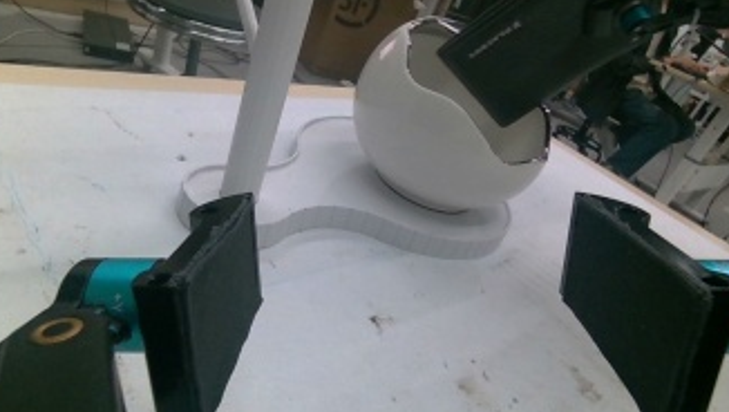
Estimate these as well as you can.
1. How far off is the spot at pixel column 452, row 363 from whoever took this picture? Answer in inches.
Looks like 8.9 in.
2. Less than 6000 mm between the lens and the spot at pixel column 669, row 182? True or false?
True
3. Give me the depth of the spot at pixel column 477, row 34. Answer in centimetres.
28.9 cm from the camera.
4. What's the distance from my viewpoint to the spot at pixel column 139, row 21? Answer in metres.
I'd estimate 2.155 m.
